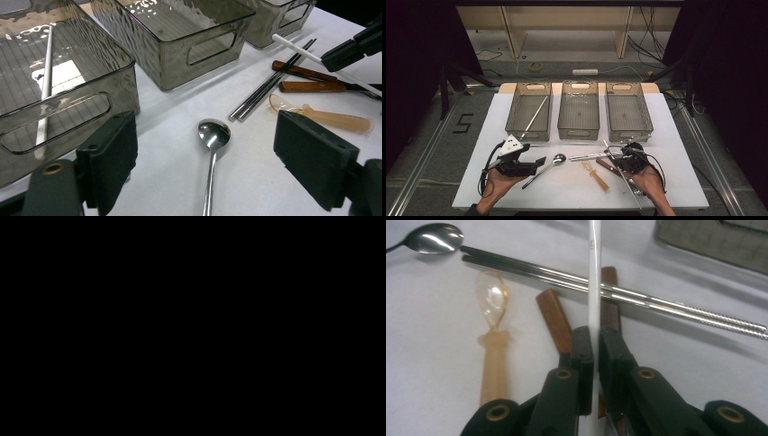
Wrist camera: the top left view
Prompt: What's the distance between the spot at pixel 84,108 and the metal spoon near 212,148? [centimetres] Reply in plain English.
Response: approx 15.5 centimeters

Prompt: Say the depth of the metal spoon near 212,148. [centimetres] Reply in plain English.
Response: Approximately 19.9 centimeters.

Prompt: Tell me if the spot at pixel 138,127 is beyond 30 centimeters from the camera.
Response: nope

Prompt: How far is the spot at pixel 49,142 located from the spot at pixel 313,62? [centimetres] Reply in plain English.
Response: The distance is about 39.0 centimeters.

Prompt: what depth is the spot at pixel 157,64 at
[centimetres] Reply in plain English.
Response: The camera is 23.4 centimeters from the spot at pixel 157,64.

Prompt: Farther one, the spot at pixel 223,175 or the spot at pixel 16,93? Reply in plain English.
Response: The spot at pixel 16,93 lies farther out.

